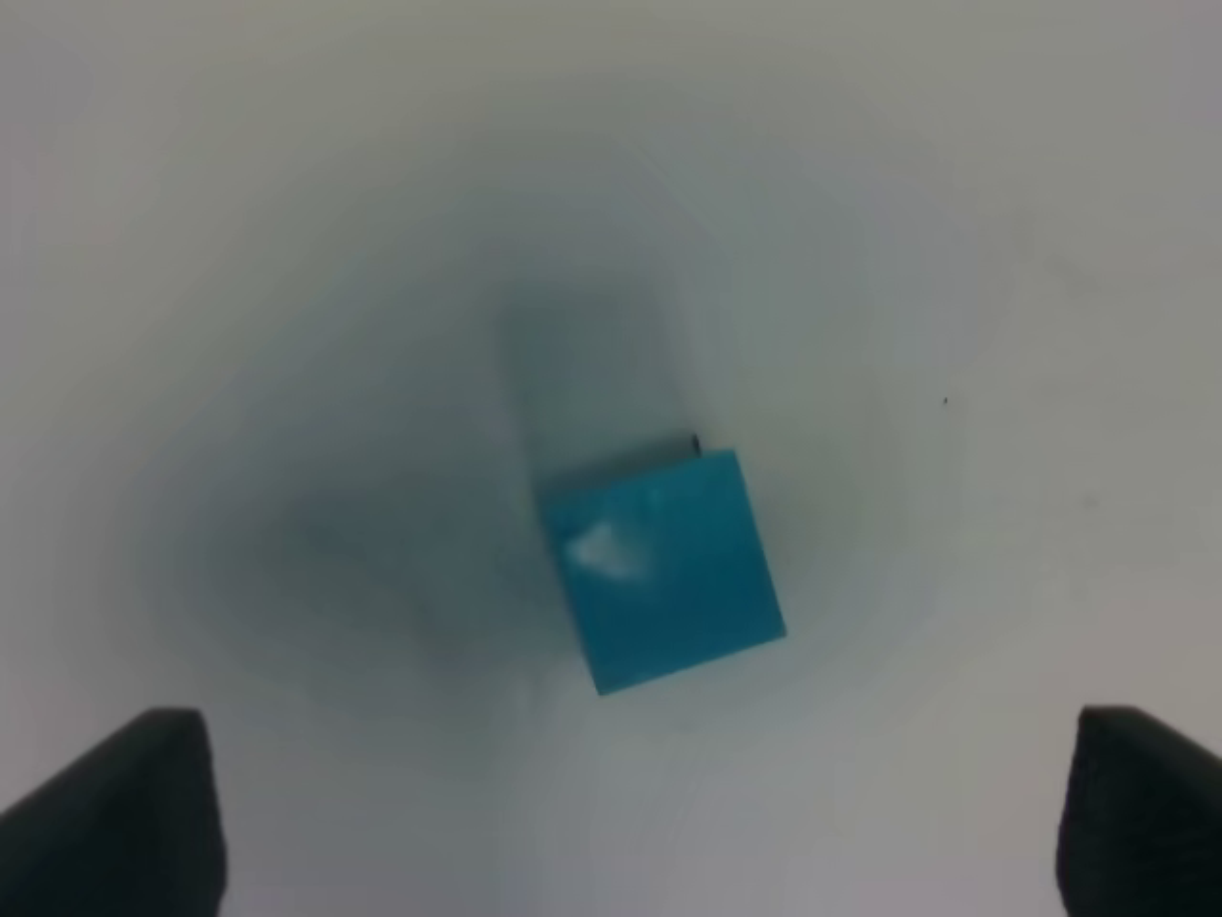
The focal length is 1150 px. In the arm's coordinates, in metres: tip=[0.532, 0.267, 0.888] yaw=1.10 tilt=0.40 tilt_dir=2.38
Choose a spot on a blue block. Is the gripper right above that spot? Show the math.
Blue block: at (659, 553)
Where the gripper would land: (572, 605)
Error right in the image: about 0.017 m
Error up in the image: about 0.010 m
Image right, in the arm's axes = (cos(yaw), sin(yaw)) = (cos(1.10), sin(1.10)) = (0.454, 0.891)
Image up, in the arm's axes = (-sin(yaw), cos(yaw)) = (-0.891, 0.454)
Move = error right * image right + error up * image up = 0.017 * (0.454, 0.891) + 0.010 * (-0.891, 0.454) = (-0.001, 0.020) m
Target = tip + move = (0.532, 0.267) + (-0.001, 0.020) = (0.531, 0.287) m
Length of the move = sqrt((-0.001)^2 + 0.020^2) = 0.02002 m
Lined up (within 0.02 m)? 0.02002 >= 0.02, so no
